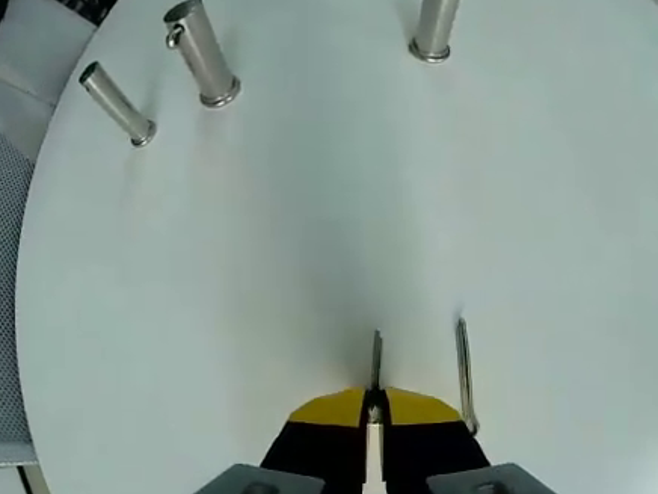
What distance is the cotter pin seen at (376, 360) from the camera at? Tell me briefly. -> The cotter pin seen at (376, 360) lies at roughly 12.4 centimetres from the camera.
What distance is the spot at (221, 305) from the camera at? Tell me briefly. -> The spot at (221, 305) lies at roughly 13.5 centimetres from the camera.
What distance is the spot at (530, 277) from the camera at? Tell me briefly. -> The spot at (530, 277) lies at roughly 12.7 centimetres from the camera.
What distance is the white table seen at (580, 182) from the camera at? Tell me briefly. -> The white table seen at (580, 182) lies at roughly 13.7 centimetres from the camera.
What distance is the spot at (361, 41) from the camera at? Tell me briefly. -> The spot at (361, 41) lies at roughly 17.2 centimetres from the camera.
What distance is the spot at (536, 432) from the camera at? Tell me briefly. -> The spot at (536, 432) lies at roughly 10.7 centimetres from the camera.
